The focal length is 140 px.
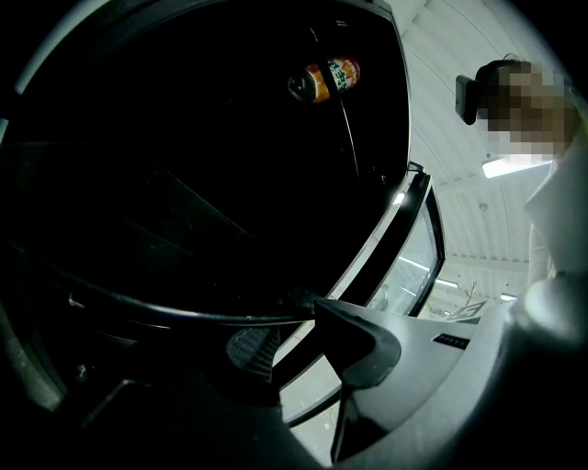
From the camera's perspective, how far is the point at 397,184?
0.27 metres

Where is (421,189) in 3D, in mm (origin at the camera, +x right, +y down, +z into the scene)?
(288, -102, 244)

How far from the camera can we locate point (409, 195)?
259mm

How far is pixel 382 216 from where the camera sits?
0.857ft

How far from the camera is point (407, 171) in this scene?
0.884 ft

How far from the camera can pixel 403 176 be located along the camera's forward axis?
0.884ft

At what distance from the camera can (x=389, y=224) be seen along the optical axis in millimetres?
262

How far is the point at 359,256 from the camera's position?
0.861ft

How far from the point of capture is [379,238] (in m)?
0.26

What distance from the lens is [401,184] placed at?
271 millimetres
